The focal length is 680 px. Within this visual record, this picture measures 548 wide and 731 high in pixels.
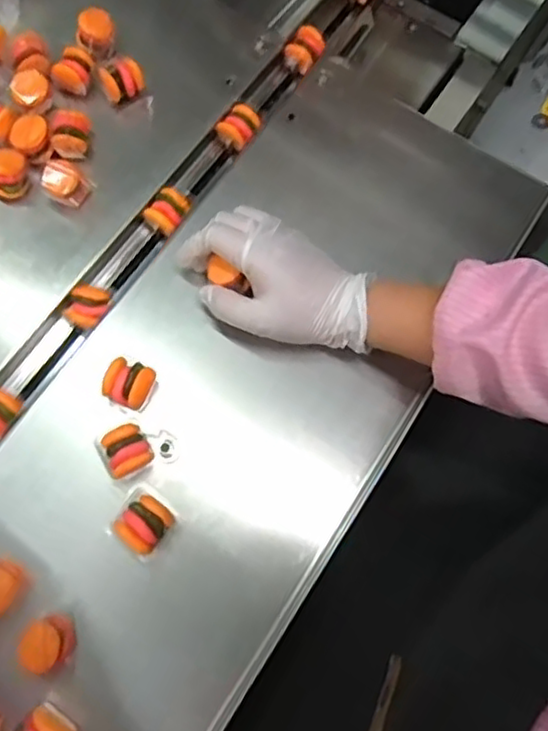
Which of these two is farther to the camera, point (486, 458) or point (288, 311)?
point (486, 458)

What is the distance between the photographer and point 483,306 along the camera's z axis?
431 millimetres

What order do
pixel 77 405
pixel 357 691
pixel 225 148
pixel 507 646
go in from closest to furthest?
pixel 507 646, pixel 357 691, pixel 77 405, pixel 225 148

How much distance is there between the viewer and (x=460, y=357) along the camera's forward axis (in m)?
0.433

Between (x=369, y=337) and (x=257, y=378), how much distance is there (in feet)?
0.304

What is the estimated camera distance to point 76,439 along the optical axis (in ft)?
1.642

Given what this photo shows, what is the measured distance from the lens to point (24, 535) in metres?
0.461

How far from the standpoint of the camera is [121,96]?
1.804ft

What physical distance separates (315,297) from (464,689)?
26.4 cm

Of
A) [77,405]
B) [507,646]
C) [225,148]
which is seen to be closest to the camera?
[507,646]

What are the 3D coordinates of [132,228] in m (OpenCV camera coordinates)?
(-0.117, -0.113, 0.550)

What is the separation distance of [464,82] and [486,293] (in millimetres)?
294

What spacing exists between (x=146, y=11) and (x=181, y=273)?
0.367 metres

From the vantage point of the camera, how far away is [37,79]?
52.7 centimetres

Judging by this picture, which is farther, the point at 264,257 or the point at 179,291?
the point at 179,291

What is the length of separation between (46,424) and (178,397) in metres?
0.097

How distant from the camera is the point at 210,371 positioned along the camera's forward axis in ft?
1.678

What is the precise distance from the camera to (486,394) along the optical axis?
453 mm

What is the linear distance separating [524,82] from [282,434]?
56.5cm

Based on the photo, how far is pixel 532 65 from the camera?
0.808 m

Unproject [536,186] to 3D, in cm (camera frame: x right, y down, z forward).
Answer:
(30.1, -20.7, 77.6)

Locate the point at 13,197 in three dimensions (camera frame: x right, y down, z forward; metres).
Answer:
(-0.204, -0.132, 0.520)

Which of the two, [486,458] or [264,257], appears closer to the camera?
[264,257]
